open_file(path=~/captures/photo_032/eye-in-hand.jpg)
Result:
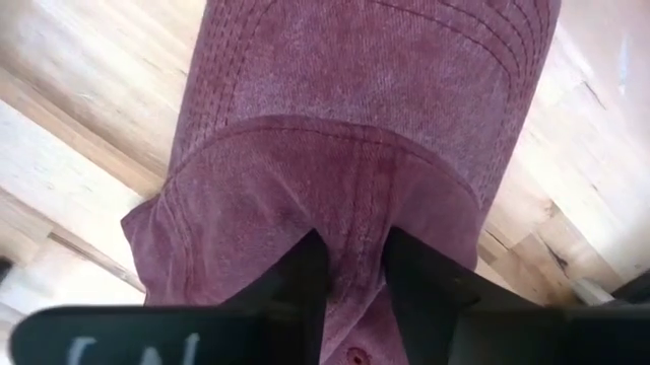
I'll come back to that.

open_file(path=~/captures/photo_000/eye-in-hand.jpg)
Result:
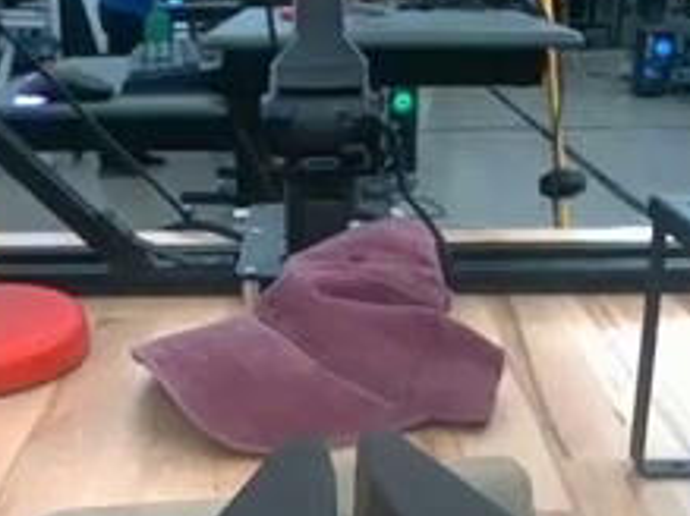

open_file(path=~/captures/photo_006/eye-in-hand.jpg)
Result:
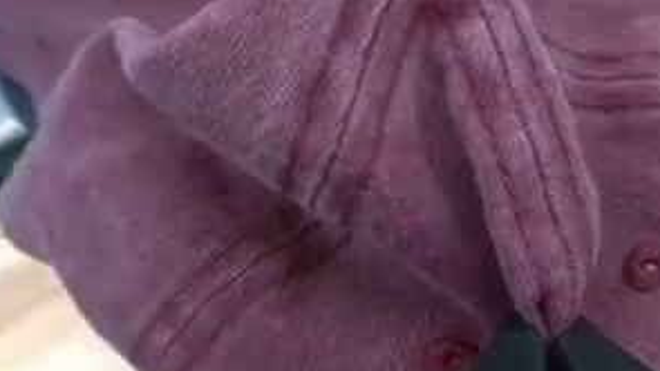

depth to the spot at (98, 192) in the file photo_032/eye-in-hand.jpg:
16.1 centimetres
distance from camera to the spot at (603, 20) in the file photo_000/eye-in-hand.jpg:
521.1 centimetres
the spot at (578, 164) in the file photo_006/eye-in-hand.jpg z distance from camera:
10.1 centimetres
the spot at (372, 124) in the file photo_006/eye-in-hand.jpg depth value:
10.8 centimetres
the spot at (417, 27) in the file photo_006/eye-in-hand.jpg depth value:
10.8 centimetres
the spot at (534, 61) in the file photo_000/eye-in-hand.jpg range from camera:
128.3 centimetres
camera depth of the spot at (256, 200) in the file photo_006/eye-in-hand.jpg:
12.3 centimetres
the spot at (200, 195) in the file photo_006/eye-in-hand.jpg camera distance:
12.5 centimetres
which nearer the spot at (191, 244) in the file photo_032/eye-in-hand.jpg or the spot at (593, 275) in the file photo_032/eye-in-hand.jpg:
the spot at (191, 244) in the file photo_032/eye-in-hand.jpg
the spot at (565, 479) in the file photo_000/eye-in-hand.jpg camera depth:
50.7 centimetres
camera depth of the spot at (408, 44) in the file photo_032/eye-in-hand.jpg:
10.5 centimetres
